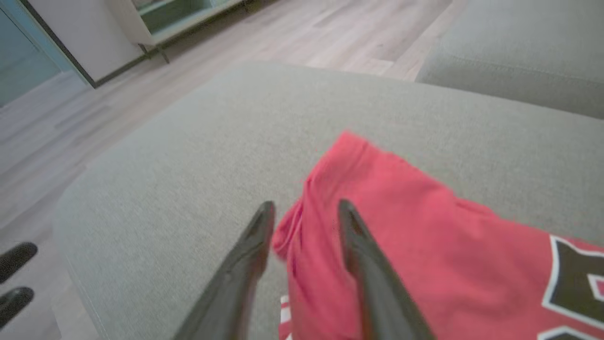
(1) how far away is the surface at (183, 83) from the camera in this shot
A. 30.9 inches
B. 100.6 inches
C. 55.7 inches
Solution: C. 55.7 inches
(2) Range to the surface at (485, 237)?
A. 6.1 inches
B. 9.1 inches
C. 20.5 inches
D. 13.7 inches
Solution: A. 6.1 inches
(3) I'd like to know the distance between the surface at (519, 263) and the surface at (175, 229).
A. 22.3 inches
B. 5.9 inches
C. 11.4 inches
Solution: C. 11.4 inches
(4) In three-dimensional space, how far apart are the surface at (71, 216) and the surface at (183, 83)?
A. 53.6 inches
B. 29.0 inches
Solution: A. 53.6 inches
